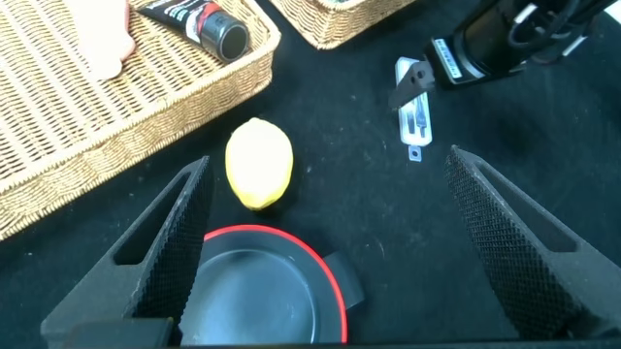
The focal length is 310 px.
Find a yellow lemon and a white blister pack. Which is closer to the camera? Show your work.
Yellow lemon: pixel (259, 163), depth ≈ 28.1 cm
White blister pack: pixel (414, 121), depth ≈ 39.1 cm
Depths: 28.1 < 39.1
Closer to the camera: yellow lemon
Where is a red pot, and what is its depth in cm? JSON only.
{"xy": [256, 291], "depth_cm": 28.7}
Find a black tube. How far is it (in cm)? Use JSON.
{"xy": [198, 21], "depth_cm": 33.1}
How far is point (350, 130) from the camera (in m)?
0.374
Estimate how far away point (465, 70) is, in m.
0.285
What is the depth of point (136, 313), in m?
0.063
